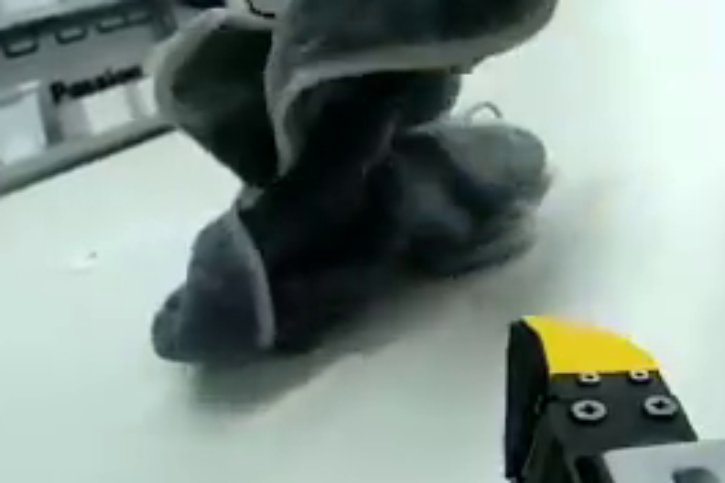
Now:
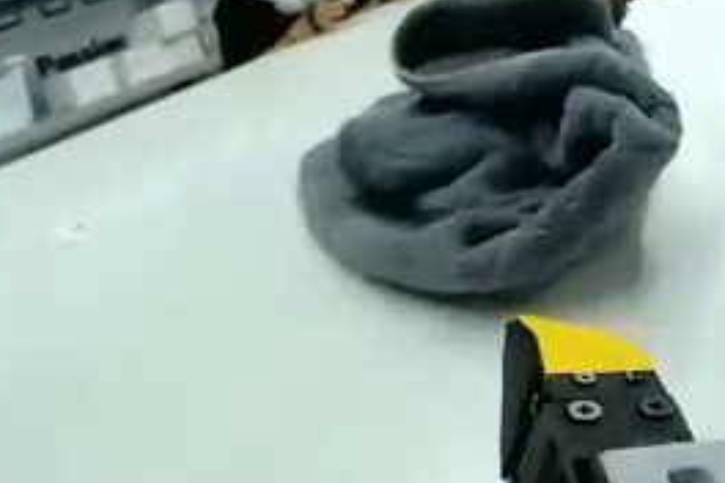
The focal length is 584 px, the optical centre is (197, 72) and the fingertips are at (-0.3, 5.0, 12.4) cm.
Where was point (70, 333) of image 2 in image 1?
[81, 358]
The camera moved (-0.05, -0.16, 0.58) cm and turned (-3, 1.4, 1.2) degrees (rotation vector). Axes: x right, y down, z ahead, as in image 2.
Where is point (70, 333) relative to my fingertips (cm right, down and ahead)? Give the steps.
In image 1: (81, 358)
Lens distortion: too large to triangulate
Depth by eye ≈ 28.8 cm
Right of the camera ≈ -6.9 cm
Down from the camera ≈ 14.1 cm
Offset = (right, down, depth) − fingertips = (-6.9, 14.1, 28.8) − (-0.3, 5.0, 12.4) = (-6.6, 9.1, 16.4) cm
Would the fingertips close on that exact spot? no
